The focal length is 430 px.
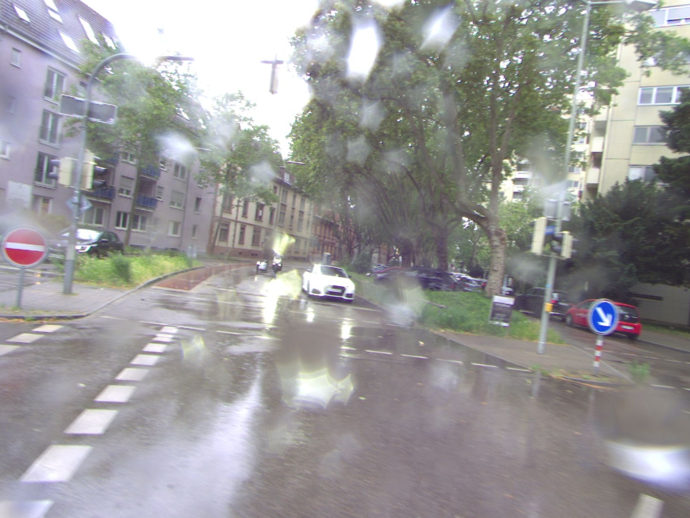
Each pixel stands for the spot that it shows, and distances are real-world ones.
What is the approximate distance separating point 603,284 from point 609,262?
1.44m

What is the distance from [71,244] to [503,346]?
9.49 metres

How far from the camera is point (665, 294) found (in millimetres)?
28582

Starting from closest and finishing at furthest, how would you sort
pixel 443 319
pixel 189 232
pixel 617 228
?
pixel 443 319, pixel 617 228, pixel 189 232

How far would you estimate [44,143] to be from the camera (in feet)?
97.6

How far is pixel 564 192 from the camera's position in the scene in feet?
32.9

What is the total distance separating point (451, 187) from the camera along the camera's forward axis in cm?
1717

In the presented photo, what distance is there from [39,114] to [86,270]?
28.3m

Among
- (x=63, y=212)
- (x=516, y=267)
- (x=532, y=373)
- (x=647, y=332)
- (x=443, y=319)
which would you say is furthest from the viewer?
(x=516, y=267)

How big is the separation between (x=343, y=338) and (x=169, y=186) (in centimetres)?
3797

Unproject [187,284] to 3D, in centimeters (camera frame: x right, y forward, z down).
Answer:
(-553, 1534, 88)

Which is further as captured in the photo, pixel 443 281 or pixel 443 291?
pixel 443 281

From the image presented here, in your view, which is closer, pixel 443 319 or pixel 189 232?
pixel 443 319

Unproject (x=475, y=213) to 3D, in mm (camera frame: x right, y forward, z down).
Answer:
(5672, 18139, -1886)

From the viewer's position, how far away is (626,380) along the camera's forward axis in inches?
300

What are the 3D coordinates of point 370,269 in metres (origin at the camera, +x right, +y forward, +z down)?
(2.06, 33.90, 0.80)

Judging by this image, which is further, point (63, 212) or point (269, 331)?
point (269, 331)

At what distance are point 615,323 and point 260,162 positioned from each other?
1448 inches

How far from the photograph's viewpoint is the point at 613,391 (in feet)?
23.6

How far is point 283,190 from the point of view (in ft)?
217

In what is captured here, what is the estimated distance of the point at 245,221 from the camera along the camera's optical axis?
56422 millimetres

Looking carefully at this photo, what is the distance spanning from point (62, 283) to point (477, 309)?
12.7 metres

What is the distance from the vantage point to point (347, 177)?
36943 mm
